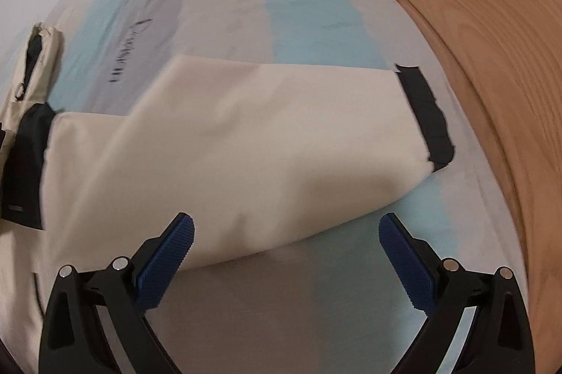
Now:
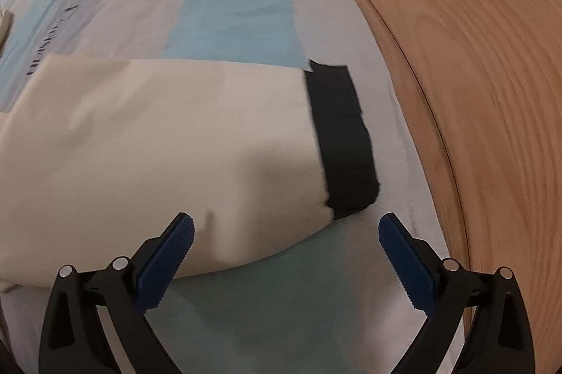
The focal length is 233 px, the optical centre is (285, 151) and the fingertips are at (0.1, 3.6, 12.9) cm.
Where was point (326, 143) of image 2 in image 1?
[420, 121]
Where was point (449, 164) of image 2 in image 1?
[495, 134]
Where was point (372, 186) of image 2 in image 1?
[449, 149]
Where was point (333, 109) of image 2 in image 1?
[419, 98]
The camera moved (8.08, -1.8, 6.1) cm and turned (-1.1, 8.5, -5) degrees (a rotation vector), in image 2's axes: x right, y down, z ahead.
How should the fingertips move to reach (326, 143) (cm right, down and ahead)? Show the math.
Match in image 1: (420, 121)
Lens distortion: too large to triangulate
Estimated depth ≈ 17.2 cm
Right of the camera = (x − centre x) × depth / focal length = (326 − 285) × 17.2 / 233 = 3.0 cm
Down from the camera = (y − centre y) × depth / focal length = (143 − 151) × 17.2 / 233 = -0.6 cm
From the fingertips = (right, down, depth) − fingertips = (3.0, -0.6, 17.2) − (0.1, 3.6, 12.9) = (2.9, -4.2, 4.3) cm
Between the fingers? no
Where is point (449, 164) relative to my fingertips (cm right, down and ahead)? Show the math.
Match in image 1: (495, 134)
Lens distortion: too large to triangulate
Estimated depth ≈ 18.2 cm
Right of the camera ≈ 15.7 cm
Down from the camera ≈ 1.3 cm
From the fingertips = (right, down, depth) − fingertips = (15.7, 1.3, 18.2) − (0.1, 3.6, 12.9) = (15.6, -2.3, 5.3) cm
Between the fingers? no
